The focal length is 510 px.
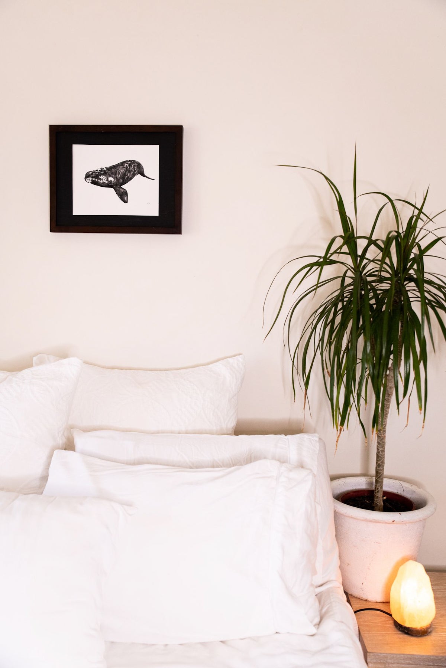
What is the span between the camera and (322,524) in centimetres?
132

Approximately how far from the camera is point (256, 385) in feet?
5.57

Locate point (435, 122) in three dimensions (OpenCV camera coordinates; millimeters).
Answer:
(666, -664, 1608)

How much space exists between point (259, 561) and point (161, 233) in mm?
1011

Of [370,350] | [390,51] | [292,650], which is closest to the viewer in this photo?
[292,650]

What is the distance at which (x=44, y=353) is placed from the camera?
1736 millimetres

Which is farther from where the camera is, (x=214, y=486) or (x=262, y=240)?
(x=262, y=240)

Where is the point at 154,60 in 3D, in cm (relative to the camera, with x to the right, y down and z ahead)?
(-22, -87, 164)

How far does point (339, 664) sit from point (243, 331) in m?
0.95

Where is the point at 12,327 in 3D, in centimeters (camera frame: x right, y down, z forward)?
(-71, -2, 173)

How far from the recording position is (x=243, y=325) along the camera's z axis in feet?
5.52

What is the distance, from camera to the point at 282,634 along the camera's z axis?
1.11 meters

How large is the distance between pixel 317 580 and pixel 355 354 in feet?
1.90

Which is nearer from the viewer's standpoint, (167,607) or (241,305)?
(167,607)

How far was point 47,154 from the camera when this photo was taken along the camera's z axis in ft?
5.52

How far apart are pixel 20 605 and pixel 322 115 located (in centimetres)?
154

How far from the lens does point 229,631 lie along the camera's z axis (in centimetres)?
110

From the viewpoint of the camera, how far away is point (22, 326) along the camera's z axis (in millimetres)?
1729

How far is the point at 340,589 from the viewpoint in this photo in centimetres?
129

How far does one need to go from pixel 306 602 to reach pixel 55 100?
163 cm

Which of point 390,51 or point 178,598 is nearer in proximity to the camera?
point 178,598

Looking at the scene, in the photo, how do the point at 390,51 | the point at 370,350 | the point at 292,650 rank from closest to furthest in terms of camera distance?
the point at 292,650 → the point at 370,350 → the point at 390,51

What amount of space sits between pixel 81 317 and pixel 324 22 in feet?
3.99
